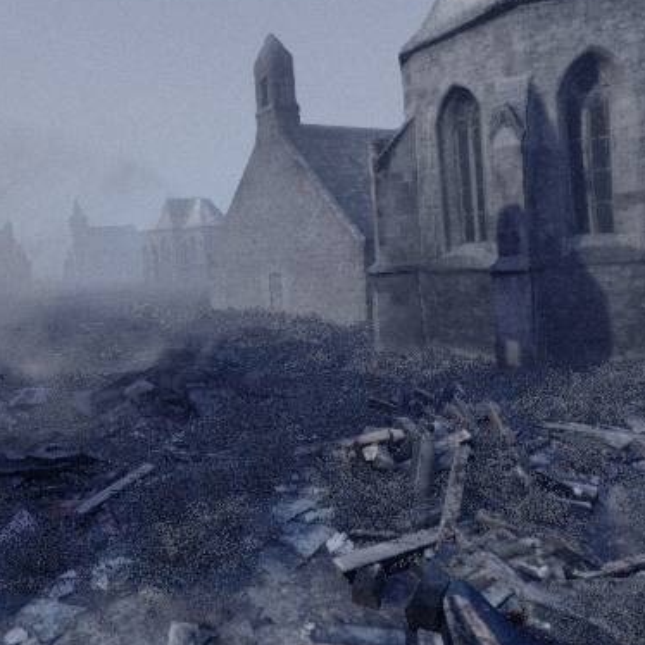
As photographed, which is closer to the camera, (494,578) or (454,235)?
(494,578)

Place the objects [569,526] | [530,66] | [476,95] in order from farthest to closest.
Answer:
[476,95]
[530,66]
[569,526]

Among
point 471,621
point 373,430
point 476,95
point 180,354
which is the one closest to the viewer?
point 471,621

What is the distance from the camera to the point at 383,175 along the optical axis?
1349cm

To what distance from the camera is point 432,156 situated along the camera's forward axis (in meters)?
13.2

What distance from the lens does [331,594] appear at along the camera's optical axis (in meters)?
4.87

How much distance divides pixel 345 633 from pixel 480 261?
9.76 m

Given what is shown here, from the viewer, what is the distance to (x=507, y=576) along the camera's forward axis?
485 centimetres

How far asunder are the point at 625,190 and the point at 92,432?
10982mm

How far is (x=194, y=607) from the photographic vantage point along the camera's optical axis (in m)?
4.54

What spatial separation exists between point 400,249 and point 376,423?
631 cm

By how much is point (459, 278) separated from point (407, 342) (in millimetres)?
2052

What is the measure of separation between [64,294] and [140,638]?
6572 cm

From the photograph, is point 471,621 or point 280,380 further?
point 280,380

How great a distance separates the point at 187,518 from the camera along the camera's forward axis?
5.39 meters

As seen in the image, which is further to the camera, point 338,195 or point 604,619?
point 338,195

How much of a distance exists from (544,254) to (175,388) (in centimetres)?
784

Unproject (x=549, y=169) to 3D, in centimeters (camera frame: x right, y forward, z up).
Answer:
(443, 1158, 309)

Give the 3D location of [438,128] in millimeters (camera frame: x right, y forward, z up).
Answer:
(2647, 13110, 4576)

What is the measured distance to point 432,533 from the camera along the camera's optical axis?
5534 millimetres

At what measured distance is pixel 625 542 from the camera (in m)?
5.74

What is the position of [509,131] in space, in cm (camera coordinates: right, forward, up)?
(341, 1065, 359)

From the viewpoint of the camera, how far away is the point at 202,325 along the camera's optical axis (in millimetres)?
24420
